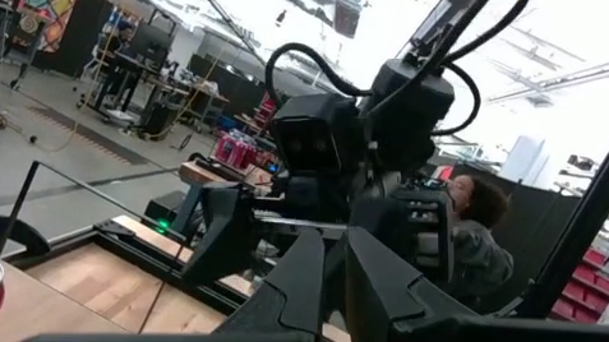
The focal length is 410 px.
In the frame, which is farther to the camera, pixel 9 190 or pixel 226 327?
pixel 9 190

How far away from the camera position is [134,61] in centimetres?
532.6

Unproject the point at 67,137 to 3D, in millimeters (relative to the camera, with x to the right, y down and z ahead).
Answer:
(-2679, -380, 4530)

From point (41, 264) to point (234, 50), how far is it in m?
5.23

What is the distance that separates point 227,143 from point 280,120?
1775mm

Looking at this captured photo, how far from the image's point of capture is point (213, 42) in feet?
18.05

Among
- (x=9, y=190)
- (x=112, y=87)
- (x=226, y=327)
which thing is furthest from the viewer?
(x=112, y=87)

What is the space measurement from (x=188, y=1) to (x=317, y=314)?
5.97 m

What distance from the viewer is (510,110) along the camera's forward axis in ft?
16.23

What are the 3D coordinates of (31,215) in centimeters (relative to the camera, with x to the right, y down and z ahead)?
(-178.5, 28.8, 259.8)

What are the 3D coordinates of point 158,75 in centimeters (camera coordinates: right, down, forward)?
(-195.2, -126.9, 546.3)

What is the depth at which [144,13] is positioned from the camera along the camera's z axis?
5.40 m

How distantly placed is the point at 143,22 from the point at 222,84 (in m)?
1.27

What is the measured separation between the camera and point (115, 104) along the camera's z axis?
558.7 centimetres

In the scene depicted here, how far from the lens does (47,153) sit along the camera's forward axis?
377.8 cm

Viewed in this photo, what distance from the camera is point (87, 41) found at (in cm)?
553.6

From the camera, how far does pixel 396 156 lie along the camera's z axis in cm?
32.8

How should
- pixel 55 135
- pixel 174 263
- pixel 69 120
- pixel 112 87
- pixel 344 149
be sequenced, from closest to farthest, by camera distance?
pixel 344 149 → pixel 174 263 → pixel 55 135 → pixel 69 120 → pixel 112 87

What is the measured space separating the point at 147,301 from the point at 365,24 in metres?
4.99

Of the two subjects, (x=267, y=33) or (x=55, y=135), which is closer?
(x=55, y=135)

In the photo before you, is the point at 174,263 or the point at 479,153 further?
the point at 479,153

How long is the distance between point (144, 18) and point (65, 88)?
154.6 cm

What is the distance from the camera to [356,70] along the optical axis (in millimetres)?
5280
